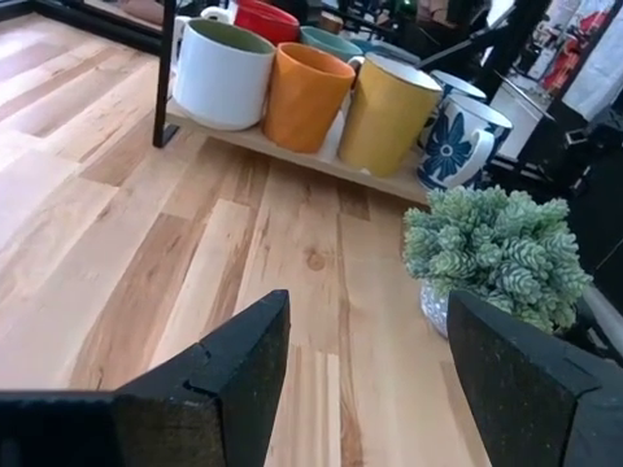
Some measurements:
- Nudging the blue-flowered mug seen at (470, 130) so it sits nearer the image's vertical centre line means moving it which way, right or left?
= left
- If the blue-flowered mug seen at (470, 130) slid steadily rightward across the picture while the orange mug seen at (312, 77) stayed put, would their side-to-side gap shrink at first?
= no
